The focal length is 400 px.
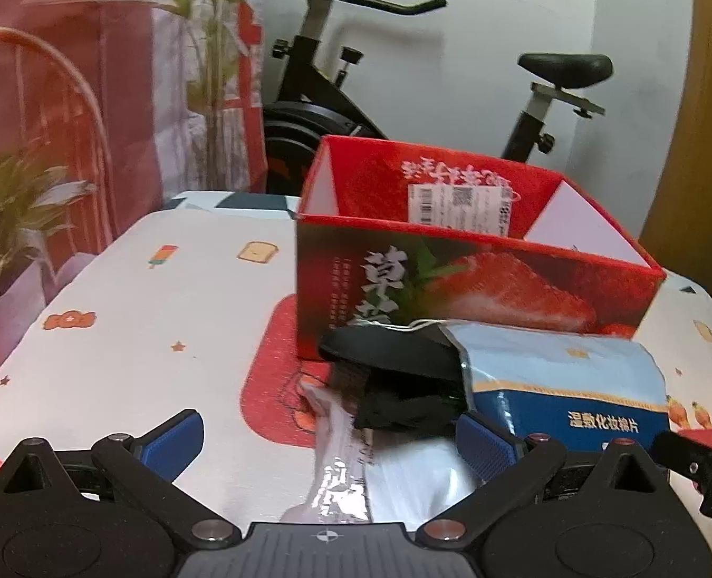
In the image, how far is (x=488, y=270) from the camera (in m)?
0.257

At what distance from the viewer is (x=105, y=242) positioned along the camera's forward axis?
16.61 inches

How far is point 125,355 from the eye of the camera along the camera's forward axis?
29.1 cm

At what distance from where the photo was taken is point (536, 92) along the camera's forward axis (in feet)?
2.602

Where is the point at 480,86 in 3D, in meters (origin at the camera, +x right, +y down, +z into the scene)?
(0.383, -0.618, 1.039)

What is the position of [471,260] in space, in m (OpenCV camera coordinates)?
(0.076, -0.020, 0.254)

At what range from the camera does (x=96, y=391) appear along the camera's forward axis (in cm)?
25.6

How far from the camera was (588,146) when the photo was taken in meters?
0.967

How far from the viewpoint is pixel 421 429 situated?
210mm

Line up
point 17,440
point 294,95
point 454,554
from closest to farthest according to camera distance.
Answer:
point 454,554
point 17,440
point 294,95

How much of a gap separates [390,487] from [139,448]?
0.141 meters

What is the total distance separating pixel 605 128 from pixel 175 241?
42.21 inches

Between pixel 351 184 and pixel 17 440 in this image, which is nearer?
pixel 17 440

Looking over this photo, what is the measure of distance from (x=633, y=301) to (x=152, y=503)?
0.340 m

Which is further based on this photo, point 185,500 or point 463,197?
point 463,197

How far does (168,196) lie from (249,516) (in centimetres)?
50.5

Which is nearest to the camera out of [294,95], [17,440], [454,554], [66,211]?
[454,554]

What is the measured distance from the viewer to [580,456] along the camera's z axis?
0.269 ft

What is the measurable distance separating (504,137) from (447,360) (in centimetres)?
111.0

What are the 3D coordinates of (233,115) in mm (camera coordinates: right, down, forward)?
(-229, -339, 682)

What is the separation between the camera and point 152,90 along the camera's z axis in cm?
43.6

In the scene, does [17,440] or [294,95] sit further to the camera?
[294,95]

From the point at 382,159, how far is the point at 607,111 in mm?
854
